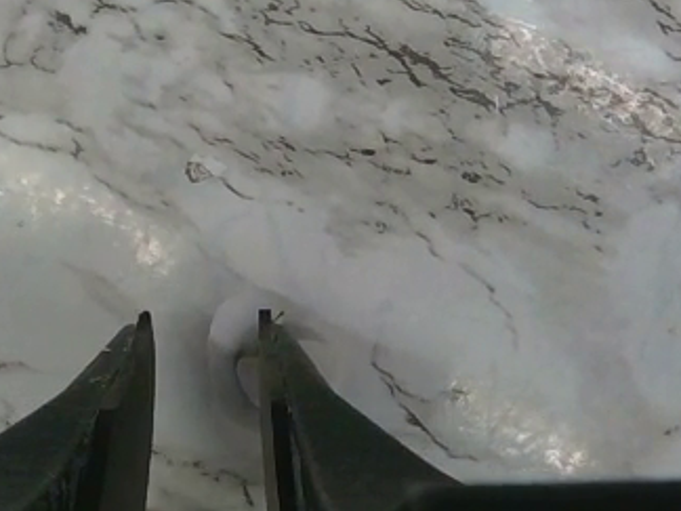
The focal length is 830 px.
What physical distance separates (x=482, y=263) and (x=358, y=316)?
0.084 feet

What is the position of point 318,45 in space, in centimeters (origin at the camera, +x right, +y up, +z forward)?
(-0.4, 3.9, 15.1)

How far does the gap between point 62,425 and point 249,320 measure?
0.230 ft

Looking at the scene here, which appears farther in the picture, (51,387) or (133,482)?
(51,387)

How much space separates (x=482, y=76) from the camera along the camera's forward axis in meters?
0.152

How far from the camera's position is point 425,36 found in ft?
0.495

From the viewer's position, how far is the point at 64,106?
155 mm

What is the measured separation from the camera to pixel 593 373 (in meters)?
0.165

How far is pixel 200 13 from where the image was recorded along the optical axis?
0.150 metres

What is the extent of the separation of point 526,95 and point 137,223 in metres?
0.077

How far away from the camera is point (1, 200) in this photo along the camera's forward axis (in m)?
0.159

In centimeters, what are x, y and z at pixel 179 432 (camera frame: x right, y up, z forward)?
(-3.4, -3.7, 17.0)

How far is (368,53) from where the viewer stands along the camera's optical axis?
152 mm

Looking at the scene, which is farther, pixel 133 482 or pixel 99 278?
pixel 99 278

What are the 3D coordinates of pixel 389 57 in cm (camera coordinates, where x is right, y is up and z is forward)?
(0.9, 3.6, 15.2)

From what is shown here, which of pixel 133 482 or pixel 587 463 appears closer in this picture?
pixel 133 482

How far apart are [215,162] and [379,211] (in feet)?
0.107

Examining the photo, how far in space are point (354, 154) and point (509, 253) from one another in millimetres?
35

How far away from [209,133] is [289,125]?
0.015m

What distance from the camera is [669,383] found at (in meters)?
0.165

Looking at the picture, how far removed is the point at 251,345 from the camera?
0.165 m
